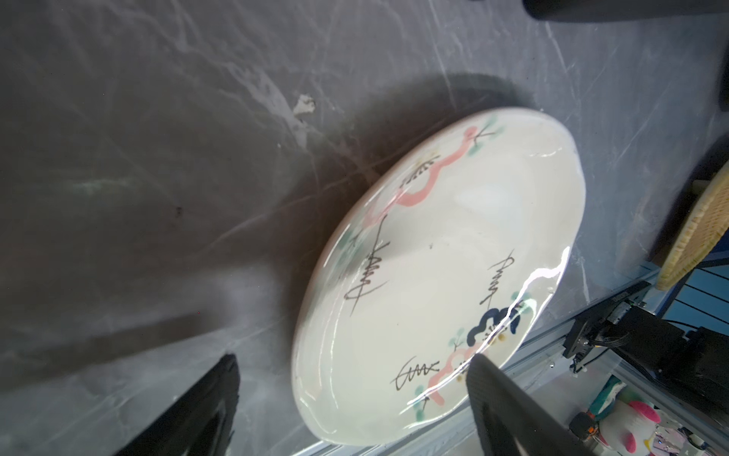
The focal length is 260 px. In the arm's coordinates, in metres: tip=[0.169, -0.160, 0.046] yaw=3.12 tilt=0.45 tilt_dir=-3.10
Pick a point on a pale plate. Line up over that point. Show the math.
Pale plate: at (436, 277)
Where the gripper would land: (326, 318)
Offset right in the picture ≈ 0.070 m
Offset up in the picture ≈ -0.004 m
Picture right, in the arm's axes = (cos(yaw), sin(yaw)) = (cos(3.12), sin(3.12)) = (-1.000, 0.022)
Picture up, in the arm's axes = (-sin(yaw), cos(yaw)) = (-0.022, -1.000)
Move = offset right × picture right + offset up × picture up = 0.070 × (-1.000, 0.022) + (-0.004) × (-0.022, -1.000) = (-0.070, 0.006) m
Target = tip + move = (0.169, -0.160) + (-0.070, 0.006) = (0.099, -0.154) m
Length of the move = √((-0.070)² + 0.006²) = 0.070 m
Already lined up (within 0.02 m)? 0.070 ≥ 0.02, so no
